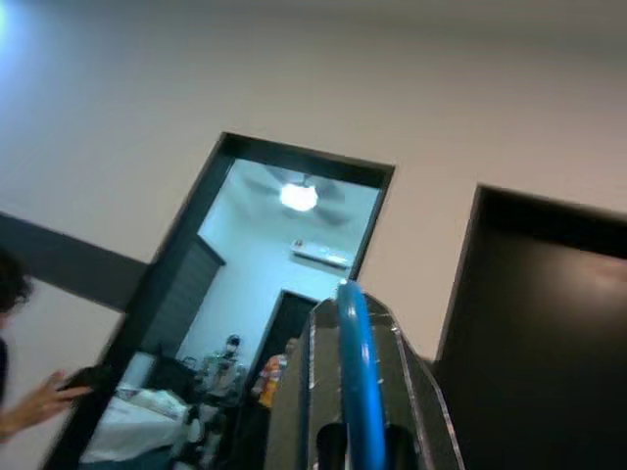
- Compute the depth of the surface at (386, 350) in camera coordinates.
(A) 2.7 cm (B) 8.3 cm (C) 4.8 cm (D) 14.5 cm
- (B)
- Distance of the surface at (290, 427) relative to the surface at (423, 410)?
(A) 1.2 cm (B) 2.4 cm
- (B)
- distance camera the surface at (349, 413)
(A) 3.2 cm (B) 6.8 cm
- (B)
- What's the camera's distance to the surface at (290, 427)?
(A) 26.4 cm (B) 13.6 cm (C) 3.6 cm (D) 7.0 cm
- (D)
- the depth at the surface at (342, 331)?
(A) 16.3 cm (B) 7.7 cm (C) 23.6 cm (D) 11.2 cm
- (B)
